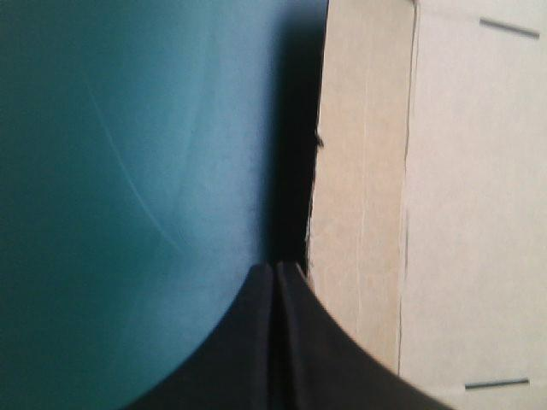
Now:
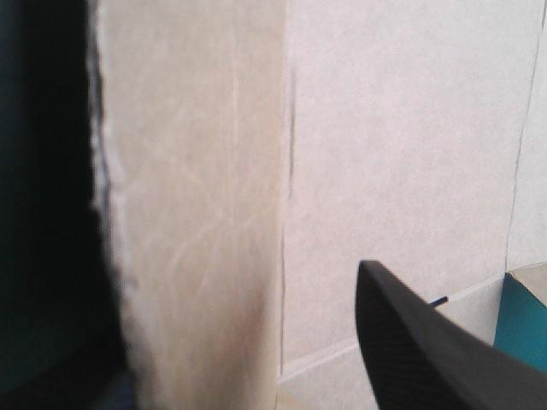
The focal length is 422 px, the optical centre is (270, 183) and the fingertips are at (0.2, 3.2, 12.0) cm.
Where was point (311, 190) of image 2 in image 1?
[418, 278]
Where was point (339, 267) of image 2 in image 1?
[438, 333]
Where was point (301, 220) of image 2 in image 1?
[412, 294]
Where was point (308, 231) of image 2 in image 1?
[416, 302]
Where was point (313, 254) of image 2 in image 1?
[420, 319]
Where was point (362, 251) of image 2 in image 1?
[455, 326]
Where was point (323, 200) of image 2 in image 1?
[426, 285]
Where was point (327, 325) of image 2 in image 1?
[430, 370]
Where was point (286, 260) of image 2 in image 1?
[402, 317]
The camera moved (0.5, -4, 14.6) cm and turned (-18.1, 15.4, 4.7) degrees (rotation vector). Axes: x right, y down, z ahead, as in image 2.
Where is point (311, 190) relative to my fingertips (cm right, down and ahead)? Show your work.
In image 1: (418, 278)
Lens distortion: small
Without the rotation = (418, 278) rotated by (18.1, -15.4, -4.7) degrees = (298, 134)
Disparity in y = 134 − 190 = -56 px
Pixels from centre = 134 − 183 = -49 px
Depth = (focal length × move down − pixels from centre × move ahead) ÷ disparity = (422 × (-4) − (-49) × 14.6) ÷ (-56) = (-1688 − (-715.4)) ÷ (-56) = -972.6 ÷ (-56) = 17.4 cm
Right of the camera = (x − centre x) × depth ÷ focal length = (311 − 270) × 17.4 ÷ 422 = 1.7 cm
Down from the camera = (y − centre y) × depth ÷ focal length = (190 − 183) × 17.4 ÷ 422 = 0.3 cm
Offset = (right, down, depth) − fingertips = (1.7, 0.3, 17.4) − (0.2, 3.2, 12.0) = (1.5, -2.9, 5.4) cm
Is that point where the fingertips would close? no
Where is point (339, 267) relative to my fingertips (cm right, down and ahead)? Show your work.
In image 1: (438, 333)
Lens distortion: small
Without the rotation = (438, 333) rotated by (18.1, -15.4, -4.7) degrees = (316, 180)
Disparity in y = 180 − 267 = -87 px
Pixels from centre = 180 − 183 = -3 px
Depth = (focal length × move down − pixels from centre × move ahead) ÷ disparity = (422 × (-4) − (-3) × 14.6) ÷ (-87) = (-1688 − (-43.8)) ÷ (-87) = -1644.2 ÷ (-87) = 18.9 cm
Right of the camera = (x − centre x) × depth ÷ focal length = (339 − 270) × 18.9 ÷ 422 = 3.1 cm
Down from the camera = (y − centre y) × depth ÷ focal length = (267 − 183) × 18.9 ÷ 422 = 3.8 cm
Offset = (right, down, depth) − fingertips = (3.1, 3.8, 18.9) − (0.2, 3.2, 12.0) = (2.9, 0.6, 6.9) cm
Is that point where the fingertips would close? no
